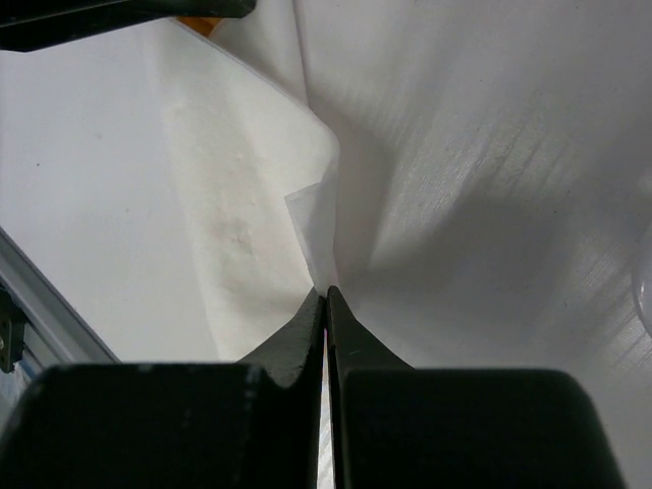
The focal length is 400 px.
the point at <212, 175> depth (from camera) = 176 mm
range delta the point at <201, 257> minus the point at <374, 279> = 42 mm
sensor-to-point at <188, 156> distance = 181 mm
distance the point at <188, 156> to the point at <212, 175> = 16 mm
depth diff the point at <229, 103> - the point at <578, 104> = 57 mm
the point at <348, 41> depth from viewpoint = 135 mm
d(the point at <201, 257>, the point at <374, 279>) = 88 mm
